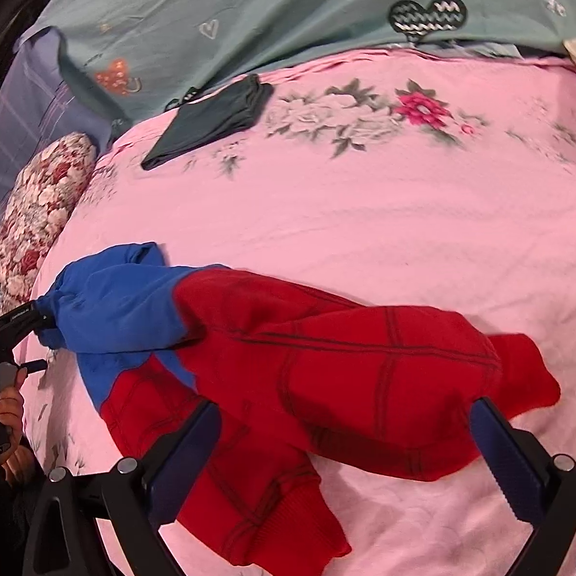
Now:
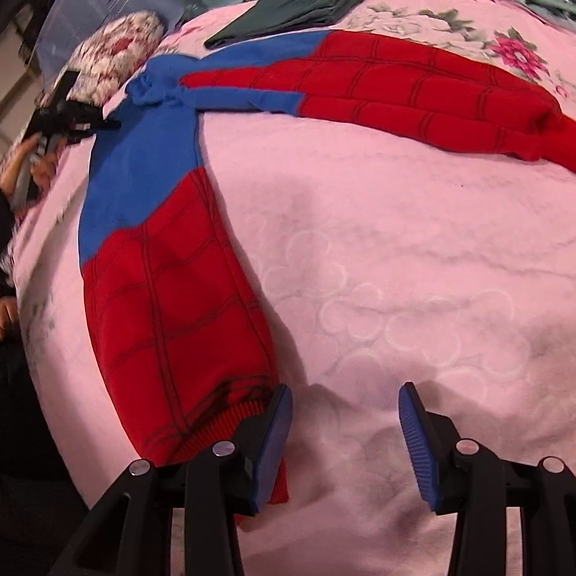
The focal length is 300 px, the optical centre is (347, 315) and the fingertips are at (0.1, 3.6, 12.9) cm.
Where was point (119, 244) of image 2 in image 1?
[131, 385]
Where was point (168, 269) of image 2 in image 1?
[190, 401]
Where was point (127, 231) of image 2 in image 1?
[133, 371]
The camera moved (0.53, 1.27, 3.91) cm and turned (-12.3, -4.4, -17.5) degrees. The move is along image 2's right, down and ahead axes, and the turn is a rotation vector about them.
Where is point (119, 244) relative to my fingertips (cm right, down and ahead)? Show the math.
Match in image 1: (131, 385)
Lens distortion: too large to triangulate
Depth by eye ≈ 17.0 cm
Right of the camera ≈ -17.0 cm
Down from the camera ≈ -5.3 cm
Offset = (right, down, depth) − fingertips = (-17.0, -5.3, 17.0) − (0.1, 3.6, 12.9) = (-17.1, -8.9, 4.1) cm
Between the fingers? no
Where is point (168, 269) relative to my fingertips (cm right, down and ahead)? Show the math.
Match in image 1: (190, 401)
Lens distortion: large, but it mostly cancels out here
Without the rotation = (190, 401) rotated by (12.3, 4.4, 17.5) degrees = (213, 289)
Shift in x = 213 − 168 = 45 px
Pixels from centre = 213 − 347 = -134 px
Depth = (focal length × move right − pixels from centre × move ahead) ÷ shift = (300 × 0.53 − (-134) × 3.91) ÷ 45 = (159 − (-523.94)) ÷ 45 = 682.94 ÷ 45 = 15.2 cm
Right of the camera ≈ -10.6 cm
Down from the camera ≈ -2.7 cm
Offset = (right, down, depth) − fingertips = (-10.6, -2.7, 15.2) − (0.1, 3.6, 12.9) = (-10.7, -6.3, 2.3) cm
Between the fingers? no
